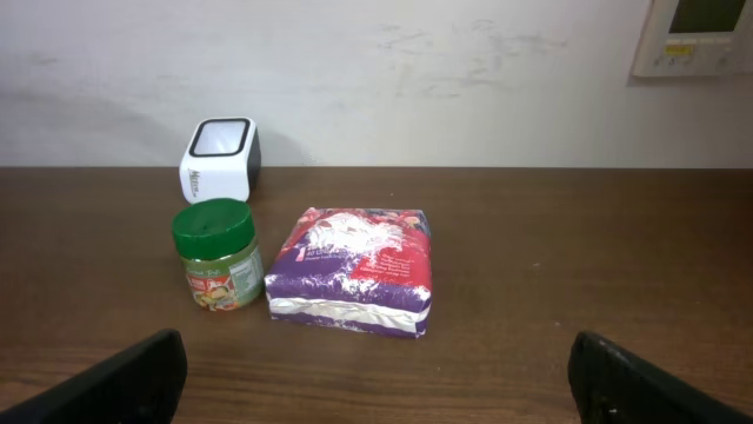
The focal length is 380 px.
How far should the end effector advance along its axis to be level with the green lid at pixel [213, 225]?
About 0.205 metres
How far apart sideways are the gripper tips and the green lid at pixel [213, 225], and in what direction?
Left 0.132 metres
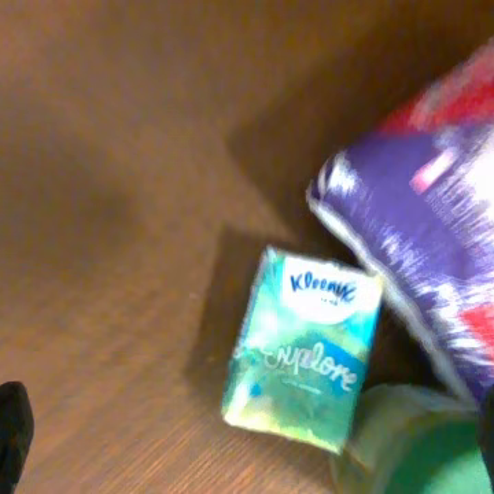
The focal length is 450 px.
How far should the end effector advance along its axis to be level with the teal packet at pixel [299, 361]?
About 0.074 metres
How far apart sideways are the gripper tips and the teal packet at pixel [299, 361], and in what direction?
Right 0.019 metres
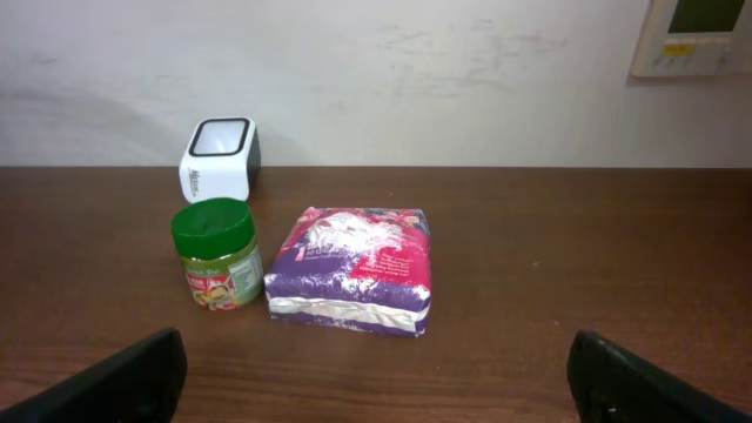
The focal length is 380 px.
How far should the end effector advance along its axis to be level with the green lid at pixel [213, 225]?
About 0.206 metres
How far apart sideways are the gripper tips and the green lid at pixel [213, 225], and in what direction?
Left 0.132 metres
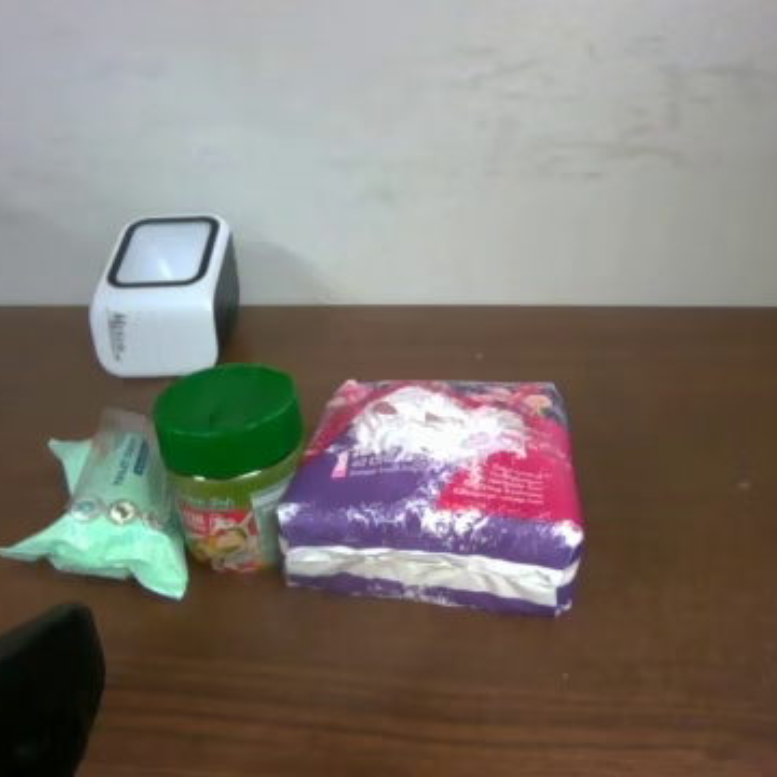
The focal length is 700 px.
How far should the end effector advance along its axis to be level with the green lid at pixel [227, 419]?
About 0.202 metres
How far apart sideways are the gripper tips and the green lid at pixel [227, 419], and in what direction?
Left 0.097 metres
